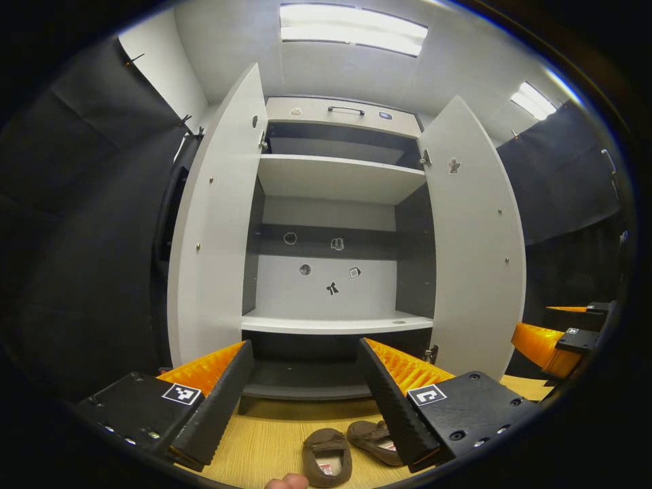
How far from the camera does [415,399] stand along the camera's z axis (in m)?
0.061

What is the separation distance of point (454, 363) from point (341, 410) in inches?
13.64

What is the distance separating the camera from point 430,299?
1.627 ft

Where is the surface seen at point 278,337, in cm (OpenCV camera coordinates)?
(-15.1, 34.2, 63.0)

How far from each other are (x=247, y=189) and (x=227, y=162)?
0.147 meters

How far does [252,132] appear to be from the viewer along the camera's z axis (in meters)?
0.418

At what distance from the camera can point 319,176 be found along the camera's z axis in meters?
0.605

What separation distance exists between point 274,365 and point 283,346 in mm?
90

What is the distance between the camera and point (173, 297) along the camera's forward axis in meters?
0.180

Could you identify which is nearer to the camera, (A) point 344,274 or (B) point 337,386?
(B) point 337,386

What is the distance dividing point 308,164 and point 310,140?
19.7 centimetres

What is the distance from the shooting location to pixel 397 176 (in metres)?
0.571

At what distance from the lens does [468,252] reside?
0.363 meters

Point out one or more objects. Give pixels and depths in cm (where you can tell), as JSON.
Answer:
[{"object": "shoe cabinet", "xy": [332, 225], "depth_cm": 73.7}, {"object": "wooden floor", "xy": [261, 441]}]

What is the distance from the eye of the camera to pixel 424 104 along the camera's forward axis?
5.176 feet

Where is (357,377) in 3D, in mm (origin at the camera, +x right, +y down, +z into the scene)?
(92, 408, 481)
